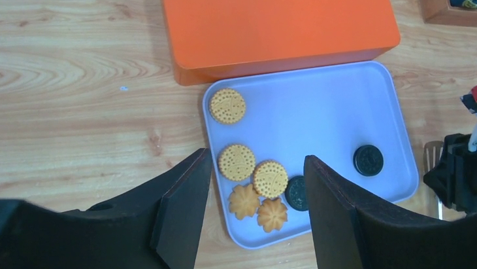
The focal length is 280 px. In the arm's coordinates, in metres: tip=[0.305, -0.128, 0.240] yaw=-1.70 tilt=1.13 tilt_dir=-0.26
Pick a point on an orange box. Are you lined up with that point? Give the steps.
Orange box: at (263, 17)
Going straight down, the gripper lands at: (210, 176)
Error right in the picture ≈ 0.046 m
Error up in the picture ≈ 0.190 m
Picture right, in the arm's axes = (cos(yaw), sin(yaw)) = (cos(-1.70), sin(-1.70)) = (-0.129, -0.992)
Picture up, in the arm's axes = (-sin(yaw), cos(yaw)) = (0.992, -0.129)
Move = error right × picture right + error up × picture up = 0.046 × (-0.129, -0.992) + 0.190 × (0.992, -0.129) = (0.183, -0.070) m
Goal = tip + move = (0.305, -0.128) + (0.183, -0.070) = (0.488, -0.198) m
Length of the move = √(0.183² + (-0.070)²) = 0.196 m
Lined up (within 0.02 m)? 0.196 ≥ 0.02, so no
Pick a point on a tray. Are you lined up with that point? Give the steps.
Tray: at (325, 110)
Going straight down, the gripper lands at: (210, 176)
Error right in the picture ≈ 0.164 m
Error up in the picture ≈ 0.103 m
Picture right, in the arm's axes = (cos(yaw), sin(yaw)) = (cos(-1.70), sin(-1.70)) = (-0.129, -0.992)
Picture up, in the arm's axes = (-sin(yaw), cos(yaw)) = (0.992, -0.129)
Move = error right × picture right + error up × picture up = 0.164 × (-0.129, -0.992) + 0.103 × (0.992, -0.129) = (0.081, -0.176) m
Goal = tip + move = (0.305, -0.128) + (0.081, -0.176) = (0.386, -0.304) m
Length of the move = √(0.081² + (-0.176)²) = 0.194 m
Lined up (within 0.02 m)? 0.194 ≥ 0.02, so no
